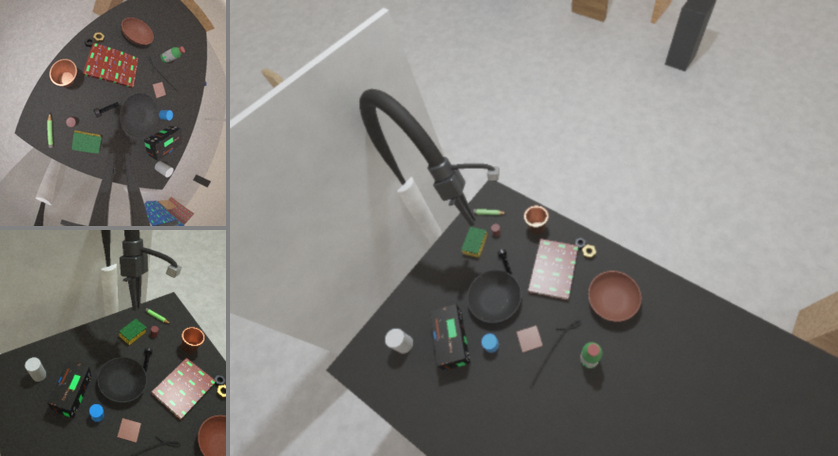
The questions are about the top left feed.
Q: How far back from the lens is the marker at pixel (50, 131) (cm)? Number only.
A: 30.2
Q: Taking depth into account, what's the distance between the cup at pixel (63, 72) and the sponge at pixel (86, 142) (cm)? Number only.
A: 24.2
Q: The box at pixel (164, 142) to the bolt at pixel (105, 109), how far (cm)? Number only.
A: 25.6
